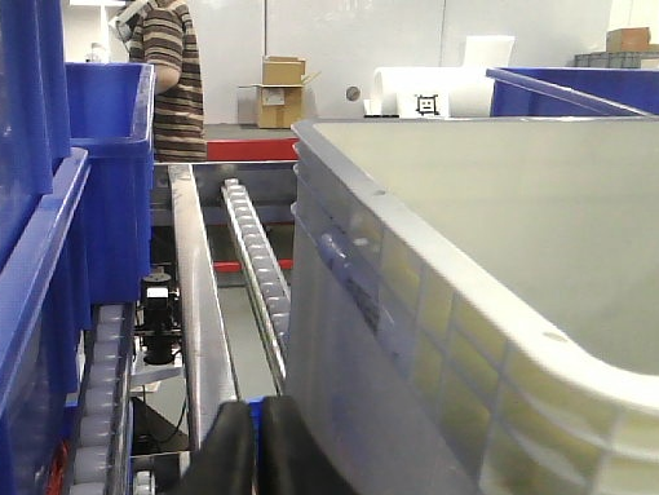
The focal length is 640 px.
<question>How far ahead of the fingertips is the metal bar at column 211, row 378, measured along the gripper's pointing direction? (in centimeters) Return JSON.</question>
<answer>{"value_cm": 30.7}</answer>
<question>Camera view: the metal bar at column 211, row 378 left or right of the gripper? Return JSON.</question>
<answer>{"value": "left"}</answer>
